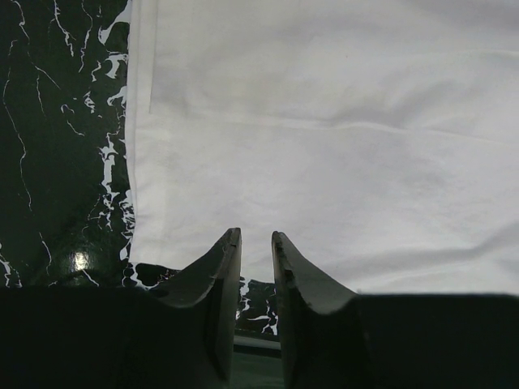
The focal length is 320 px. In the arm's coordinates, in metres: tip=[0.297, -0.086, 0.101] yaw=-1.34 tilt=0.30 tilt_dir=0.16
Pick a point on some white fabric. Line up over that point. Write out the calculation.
White fabric: at (346, 126)
Where the gripper would land: (255, 158)
Error right in the picture ≈ 0.060 m
Error up in the picture ≈ 0.026 m
Picture right, in the arm's axes = (cos(yaw), sin(yaw)) = (cos(-1.34), sin(-1.34)) = (0.229, -0.973)
Picture up, in the arm's axes = (-sin(yaw), cos(yaw)) = (0.973, 0.229)
Move = error right * picture right + error up * picture up = 0.060 * (0.229, -0.973) + 0.026 * (0.973, 0.229) = (0.039, -0.052) m
New position = tip + move = (0.297, -0.086) + (0.039, -0.052) = (0.336, -0.138) m
Length of the move = sqrt(0.039^2 + (-0.052)^2) = 0.065 m
Lined up already (within 0.02 m)? 0.065 >= 0.02, so no
